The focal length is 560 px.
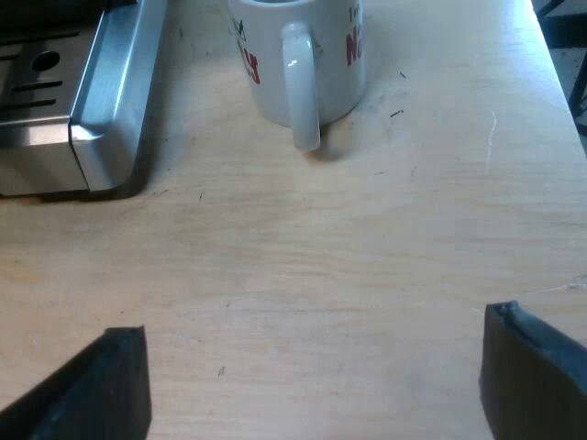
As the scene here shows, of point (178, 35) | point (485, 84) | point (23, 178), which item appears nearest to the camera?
point (23, 178)

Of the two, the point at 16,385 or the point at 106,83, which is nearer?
the point at 16,385

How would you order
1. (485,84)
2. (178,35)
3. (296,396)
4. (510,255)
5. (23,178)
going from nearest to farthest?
(296,396), (510,255), (23,178), (485,84), (178,35)

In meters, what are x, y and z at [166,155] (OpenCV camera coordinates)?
(-0.092, -0.051, 0.382)

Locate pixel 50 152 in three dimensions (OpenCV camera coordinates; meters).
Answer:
(-0.146, -0.045, 0.329)

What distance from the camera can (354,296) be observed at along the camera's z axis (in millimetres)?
305

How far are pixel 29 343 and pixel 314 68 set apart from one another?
0.719 ft

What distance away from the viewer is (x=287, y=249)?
327 mm

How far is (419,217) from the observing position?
0.328 meters

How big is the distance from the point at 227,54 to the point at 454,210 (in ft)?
0.716

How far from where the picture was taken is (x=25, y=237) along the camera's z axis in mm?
357

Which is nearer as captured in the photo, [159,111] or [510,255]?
[510,255]

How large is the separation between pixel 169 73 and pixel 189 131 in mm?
66

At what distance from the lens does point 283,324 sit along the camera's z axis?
0.301 metres

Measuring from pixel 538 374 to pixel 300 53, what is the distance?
24.8 cm

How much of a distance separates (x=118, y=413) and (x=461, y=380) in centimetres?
21.4

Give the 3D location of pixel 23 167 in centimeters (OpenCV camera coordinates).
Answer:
(-16.6, -3.8, 33.8)

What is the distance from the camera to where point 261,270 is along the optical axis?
322 millimetres

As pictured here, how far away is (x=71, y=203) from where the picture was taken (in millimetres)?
368

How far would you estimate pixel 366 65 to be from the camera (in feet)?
1.334

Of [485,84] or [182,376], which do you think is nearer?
[182,376]

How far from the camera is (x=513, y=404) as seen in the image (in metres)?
0.096
